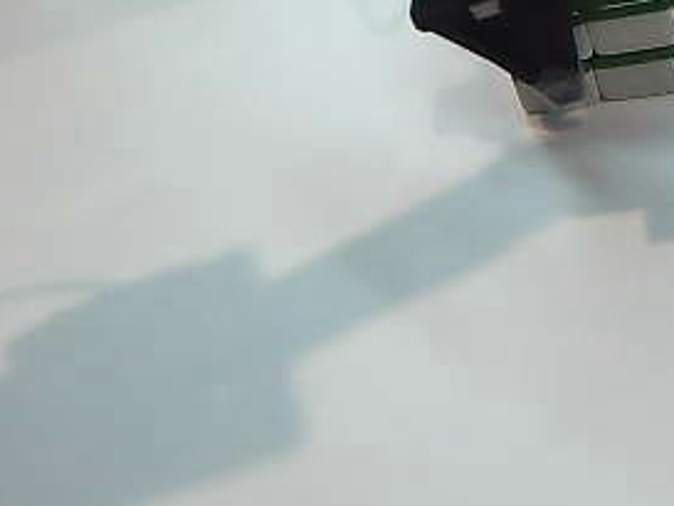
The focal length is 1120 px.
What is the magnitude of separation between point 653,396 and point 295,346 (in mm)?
135

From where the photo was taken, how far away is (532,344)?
37.4 cm

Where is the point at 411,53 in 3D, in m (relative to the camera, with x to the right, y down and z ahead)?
(0.034, -0.093, 0.515)

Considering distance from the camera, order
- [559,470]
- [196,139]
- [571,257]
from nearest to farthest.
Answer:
1. [559,470]
2. [571,257]
3. [196,139]

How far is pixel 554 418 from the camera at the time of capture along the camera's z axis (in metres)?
0.351

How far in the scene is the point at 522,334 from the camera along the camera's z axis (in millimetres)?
378

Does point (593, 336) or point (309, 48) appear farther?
point (309, 48)

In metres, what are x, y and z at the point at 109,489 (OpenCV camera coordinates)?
(-0.077, 0.081, 0.402)

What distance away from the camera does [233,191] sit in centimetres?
49.2

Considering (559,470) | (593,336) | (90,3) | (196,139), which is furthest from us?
(90,3)

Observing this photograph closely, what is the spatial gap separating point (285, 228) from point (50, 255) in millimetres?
115

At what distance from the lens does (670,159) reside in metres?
0.406

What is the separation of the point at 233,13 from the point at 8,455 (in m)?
0.267

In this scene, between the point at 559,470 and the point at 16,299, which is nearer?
the point at 559,470

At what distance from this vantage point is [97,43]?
24.76 inches

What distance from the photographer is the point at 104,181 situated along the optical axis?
53.4 cm

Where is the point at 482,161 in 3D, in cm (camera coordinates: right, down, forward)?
(5.8, -3.6, 44.4)

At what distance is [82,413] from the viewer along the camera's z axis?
1.422 ft

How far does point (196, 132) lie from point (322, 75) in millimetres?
65

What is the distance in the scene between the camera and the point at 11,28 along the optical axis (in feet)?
2.229

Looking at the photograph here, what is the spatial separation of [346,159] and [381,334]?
0.336ft

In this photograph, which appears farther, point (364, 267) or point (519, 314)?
point (364, 267)
